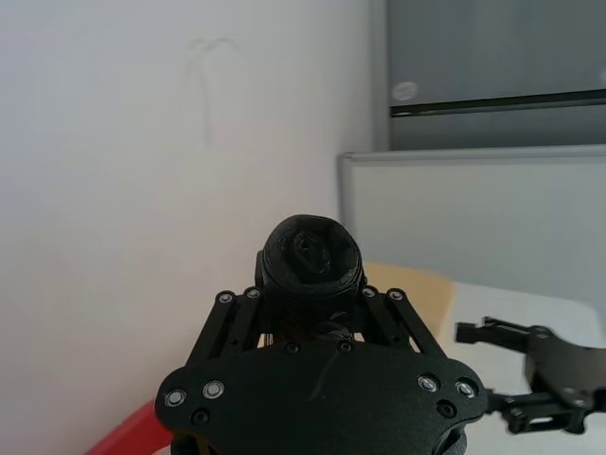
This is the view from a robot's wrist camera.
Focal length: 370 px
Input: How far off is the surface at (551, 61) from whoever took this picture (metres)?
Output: 0.907 m.
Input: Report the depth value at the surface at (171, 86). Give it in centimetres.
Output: 44.2 cm.
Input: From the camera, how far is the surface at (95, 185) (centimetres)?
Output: 37.9 cm.
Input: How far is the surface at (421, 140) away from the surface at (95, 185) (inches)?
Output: 36.1 in.
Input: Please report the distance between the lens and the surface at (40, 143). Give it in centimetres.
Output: 32.8 cm.
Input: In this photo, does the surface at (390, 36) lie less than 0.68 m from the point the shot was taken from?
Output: No.
